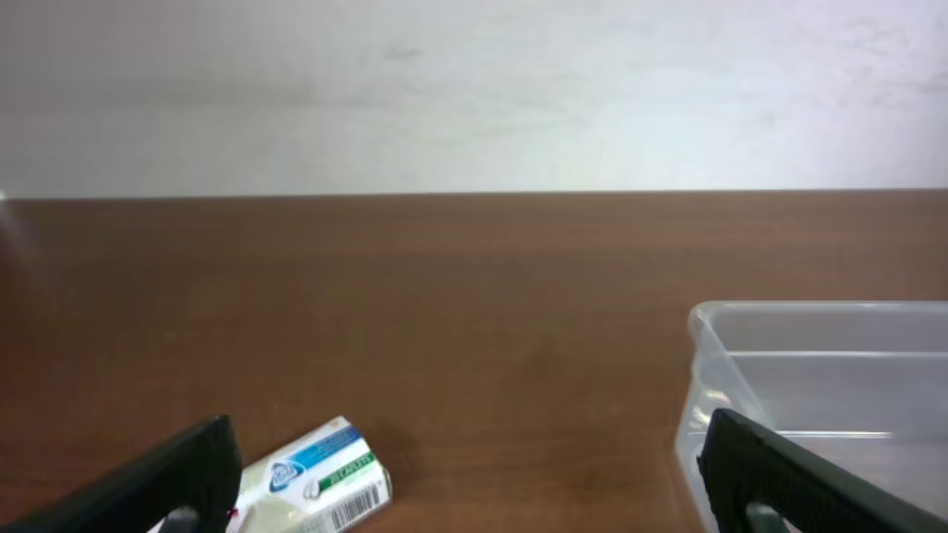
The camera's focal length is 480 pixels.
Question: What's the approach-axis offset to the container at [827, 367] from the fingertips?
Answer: about 15.3cm

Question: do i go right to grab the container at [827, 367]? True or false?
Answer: true

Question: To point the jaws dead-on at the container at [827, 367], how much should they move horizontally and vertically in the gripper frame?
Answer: 20.4cm right / 10.2cm down

